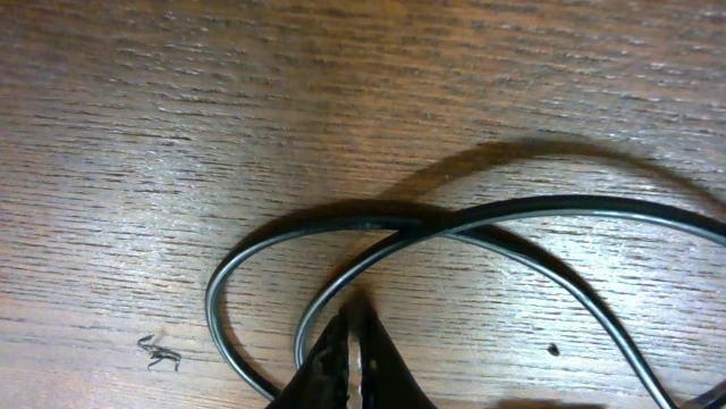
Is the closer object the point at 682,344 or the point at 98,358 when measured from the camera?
the point at 682,344

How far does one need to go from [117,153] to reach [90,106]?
0.40 inches

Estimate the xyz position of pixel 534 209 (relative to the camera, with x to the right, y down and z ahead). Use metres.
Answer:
(0.033, 0.001, 0.071)

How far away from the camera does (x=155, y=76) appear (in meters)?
0.065

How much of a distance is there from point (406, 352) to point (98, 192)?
86 millimetres

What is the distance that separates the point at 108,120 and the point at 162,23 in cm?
2.4

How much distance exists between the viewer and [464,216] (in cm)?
7.4

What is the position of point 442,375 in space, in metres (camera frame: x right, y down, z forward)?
(0.023, 0.049, 0.106)

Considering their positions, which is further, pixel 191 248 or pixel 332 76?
pixel 191 248

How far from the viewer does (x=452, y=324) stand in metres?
0.094

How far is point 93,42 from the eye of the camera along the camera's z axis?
0.063 meters

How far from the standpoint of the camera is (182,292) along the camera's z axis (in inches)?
3.83

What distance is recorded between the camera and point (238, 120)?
0.068m

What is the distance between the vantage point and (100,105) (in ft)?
0.228

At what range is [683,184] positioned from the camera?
0.067 metres

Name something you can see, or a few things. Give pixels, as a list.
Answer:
- cables (342, 222)

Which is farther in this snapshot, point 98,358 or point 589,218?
point 98,358
